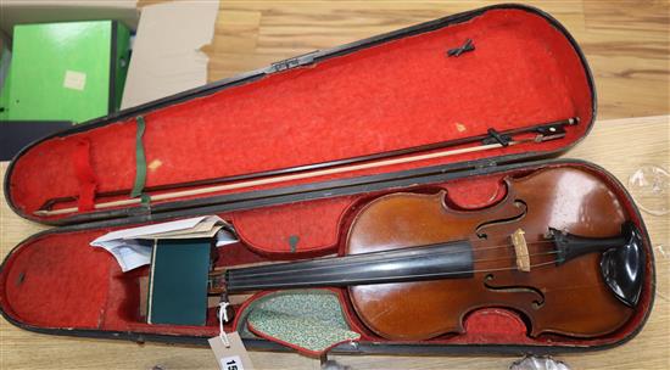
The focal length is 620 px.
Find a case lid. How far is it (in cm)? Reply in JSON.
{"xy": [322, 117], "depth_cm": 83.7}
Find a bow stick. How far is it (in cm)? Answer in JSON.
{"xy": [349, 164], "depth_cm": 81.1}
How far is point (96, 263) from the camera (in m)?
0.832
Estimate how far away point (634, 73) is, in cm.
106.0
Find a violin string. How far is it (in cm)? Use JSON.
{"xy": [436, 274], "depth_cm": 72.5}
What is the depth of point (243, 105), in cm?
84.6
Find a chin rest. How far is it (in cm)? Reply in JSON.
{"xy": [625, 267], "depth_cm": 72.0}
